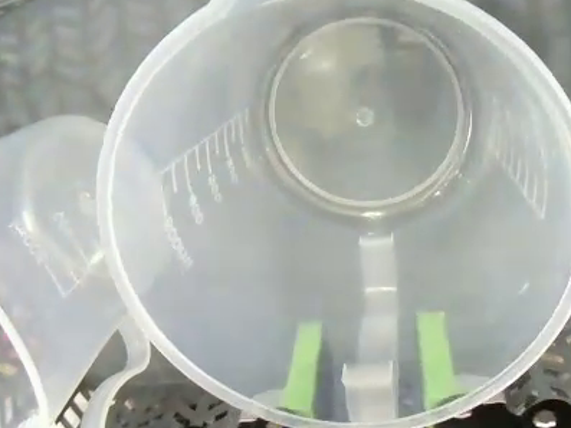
### am i right that the spot at [61, 266] is further from camera than the spot at [450, 405]
yes

### Can you tell how far the spot at [133, 114] is from the camera in m? Digits only.
0.094

### what is distance of the spot at [308, 408] to the camera
Give it in m. Digits only.
0.105

### Estimate how far from the lens the spot at [485, 285] is. Give it in m. Digits only.
0.125

